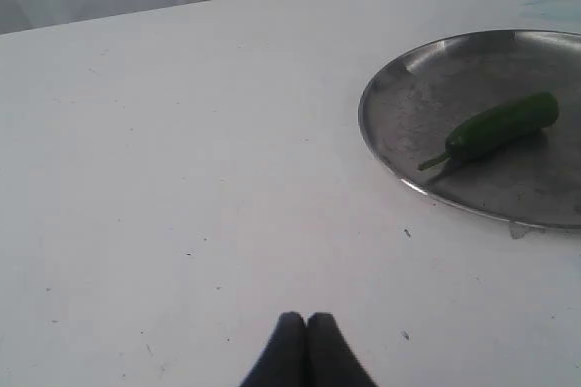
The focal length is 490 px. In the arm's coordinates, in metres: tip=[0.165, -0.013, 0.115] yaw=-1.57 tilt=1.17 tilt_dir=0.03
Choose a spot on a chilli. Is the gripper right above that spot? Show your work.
Chilli: pixel (501, 126)
Where the gripper would land: below the image
Gap right in the image ≈ 0.131 m
Gap up in the image ≈ 0.230 m
Image right, in the arm's axes = (cos(yaw), sin(yaw)) = (cos(-1.57), sin(-1.57)) = (0.001, -1.000)
Image up, in the arm's axes = (-sin(yaw), cos(yaw)) = (1.000, 0.001)
Move = gap right · image right + gap up · image up = 0.131 · (0.001, -1.000) + 0.230 · (1.000, 0.001) = (0.230, -0.131) m
Goal = tip + move = (0.165, -0.013) + (0.230, -0.131) = (0.395, -0.144) m
Length of the move = √(0.230² + (-0.131)²) = 0.265 m
Lined up (within 0.02 m)? 0.265 ≥ 0.02, so no
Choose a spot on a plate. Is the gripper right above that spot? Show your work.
Plate: pixel (401, 111)
Where the gripper would land: below the image
Gap right in the image ≈ 0.073 m
Gap up in the image ≈ 0.289 m
Image right, in the arm's axes = (cos(yaw), sin(yaw)) = (cos(-1.57), sin(-1.57)) = (0.001, -1.000)
Image up, in the arm's axes = (-sin(yaw), cos(yaw)) = (1.000, 0.001)
Move = gap right · image right + gap up · image up = 0.073 · (0.001, -1.000) + 0.289 · (1.000, 0.001) = (0.289, -0.073) m
Goal = tip + move = (0.165, -0.013) + (0.289, -0.073) = (0.454, -0.086) m
Length of the move = √(0.289² + (-0.073)²) = 0.298 m
Lined up (within 0.02 m)? 0.298 ≥ 0.02, so no
